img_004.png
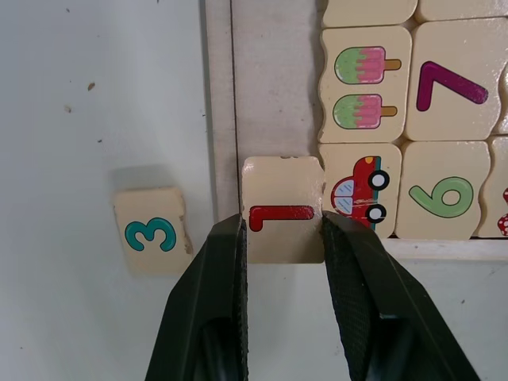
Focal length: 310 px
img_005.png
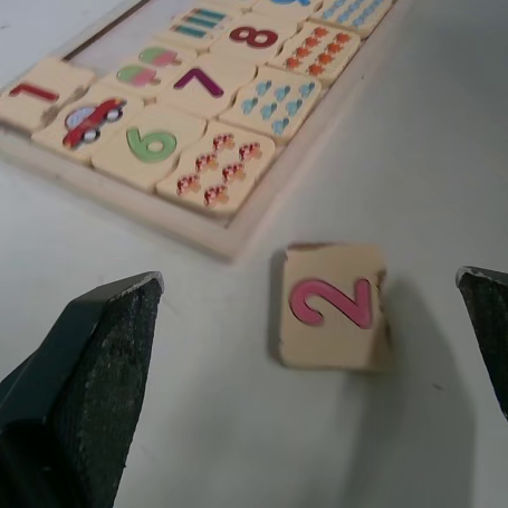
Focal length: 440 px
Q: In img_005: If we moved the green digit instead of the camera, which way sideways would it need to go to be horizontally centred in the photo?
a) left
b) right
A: b
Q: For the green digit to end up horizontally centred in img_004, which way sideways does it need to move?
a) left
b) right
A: a
